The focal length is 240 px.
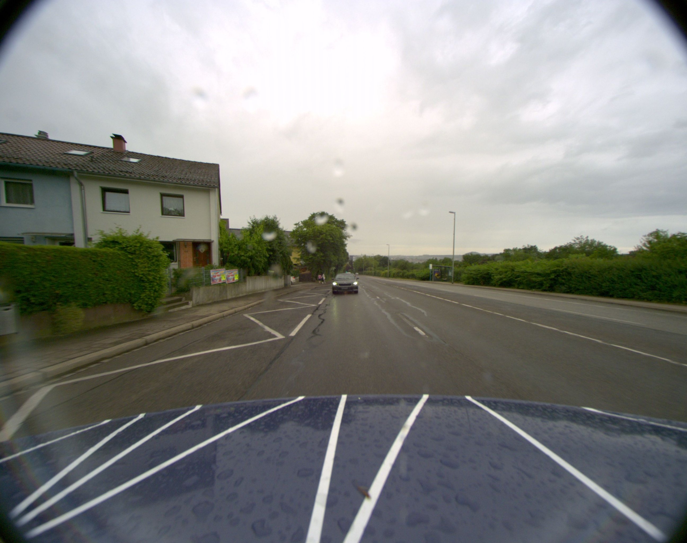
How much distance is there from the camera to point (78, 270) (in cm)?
586

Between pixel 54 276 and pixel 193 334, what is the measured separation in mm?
3141

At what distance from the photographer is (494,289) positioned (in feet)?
78.7

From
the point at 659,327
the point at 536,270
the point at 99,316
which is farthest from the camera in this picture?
the point at 536,270

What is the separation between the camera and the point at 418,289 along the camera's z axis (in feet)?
67.7

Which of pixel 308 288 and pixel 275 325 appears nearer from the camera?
pixel 275 325

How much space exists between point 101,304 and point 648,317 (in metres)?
17.8

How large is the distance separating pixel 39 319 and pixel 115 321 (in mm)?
1728

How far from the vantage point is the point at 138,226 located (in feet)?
43.7

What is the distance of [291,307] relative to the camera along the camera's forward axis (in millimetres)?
11392

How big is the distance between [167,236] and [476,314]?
53.4ft

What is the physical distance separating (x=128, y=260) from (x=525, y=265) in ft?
92.0

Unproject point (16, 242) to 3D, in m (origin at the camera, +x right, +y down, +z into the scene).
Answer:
(-15.73, -1.52, 11.57)

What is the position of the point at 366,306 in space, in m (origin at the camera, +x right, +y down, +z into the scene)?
(1.00, 1.51, 11.24)

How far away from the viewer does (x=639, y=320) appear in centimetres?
820

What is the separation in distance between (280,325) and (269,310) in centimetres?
364

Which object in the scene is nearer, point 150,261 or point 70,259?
point 70,259

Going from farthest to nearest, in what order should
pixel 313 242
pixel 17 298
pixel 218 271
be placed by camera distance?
pixel 313 242 > pixel 218 271 > pixel 17 298

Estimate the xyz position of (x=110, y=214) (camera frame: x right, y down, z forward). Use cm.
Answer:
(-1253, -321, 1291)

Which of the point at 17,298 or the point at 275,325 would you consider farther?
the point at 275,325

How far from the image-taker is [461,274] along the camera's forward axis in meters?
36.3

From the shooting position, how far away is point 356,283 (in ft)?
59.3

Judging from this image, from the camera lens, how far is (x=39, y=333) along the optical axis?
5.27 metres
